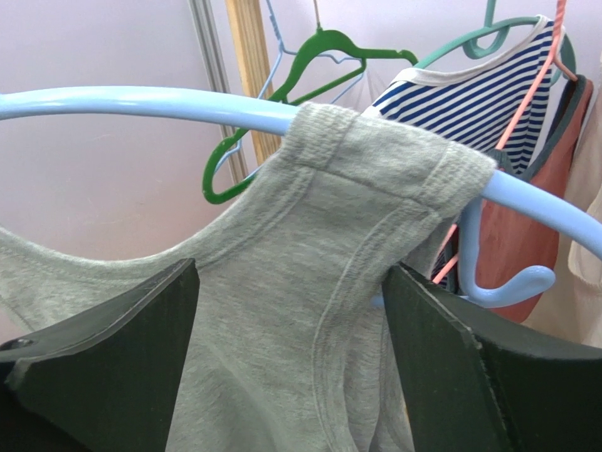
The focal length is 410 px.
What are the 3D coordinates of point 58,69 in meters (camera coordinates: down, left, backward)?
(-0.262, 0.406, -0.660)

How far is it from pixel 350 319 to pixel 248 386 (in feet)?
0.23

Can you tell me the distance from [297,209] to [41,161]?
719 mm

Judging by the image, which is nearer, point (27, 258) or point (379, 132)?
point (379, 132)

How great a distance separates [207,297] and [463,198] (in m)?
0.10

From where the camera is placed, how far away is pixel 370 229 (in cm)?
12.8

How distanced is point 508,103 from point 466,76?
0.09 m

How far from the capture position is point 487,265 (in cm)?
35.8

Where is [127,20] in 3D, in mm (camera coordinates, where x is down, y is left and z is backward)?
(-377, 318, -727)

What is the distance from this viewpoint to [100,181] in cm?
77.4

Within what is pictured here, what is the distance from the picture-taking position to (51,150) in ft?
2.27

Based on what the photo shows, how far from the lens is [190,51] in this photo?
0.85m

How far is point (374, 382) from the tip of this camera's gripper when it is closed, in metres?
0.06

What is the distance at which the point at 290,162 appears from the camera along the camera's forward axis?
0.12 metres

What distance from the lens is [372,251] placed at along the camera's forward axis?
132 millimetres

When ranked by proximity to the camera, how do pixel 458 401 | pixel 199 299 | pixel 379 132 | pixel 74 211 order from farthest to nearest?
1. pixel 74 211
2. pixel 199 299
3. pixel 379 132
4. pixel 458 401

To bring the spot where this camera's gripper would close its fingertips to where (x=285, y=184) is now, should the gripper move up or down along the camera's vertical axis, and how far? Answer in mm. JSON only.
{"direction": "up", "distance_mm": 29}

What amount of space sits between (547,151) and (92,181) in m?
0.74

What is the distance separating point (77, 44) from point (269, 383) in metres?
0.72

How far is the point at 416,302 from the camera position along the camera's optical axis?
11.2 cm

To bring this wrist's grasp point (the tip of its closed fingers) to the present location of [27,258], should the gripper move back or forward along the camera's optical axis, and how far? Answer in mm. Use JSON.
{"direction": "forward", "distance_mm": 25}

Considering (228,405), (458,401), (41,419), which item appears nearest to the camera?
(41,419)

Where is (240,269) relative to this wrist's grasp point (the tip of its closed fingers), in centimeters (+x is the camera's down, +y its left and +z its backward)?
(-0.1, 1.8, 0.1)

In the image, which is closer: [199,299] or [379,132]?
[379,132]

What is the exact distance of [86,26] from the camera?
26.55 inches

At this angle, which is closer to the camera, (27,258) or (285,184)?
(285,184)

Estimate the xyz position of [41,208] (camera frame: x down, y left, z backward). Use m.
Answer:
(-0.032, 0.460, -0.700)
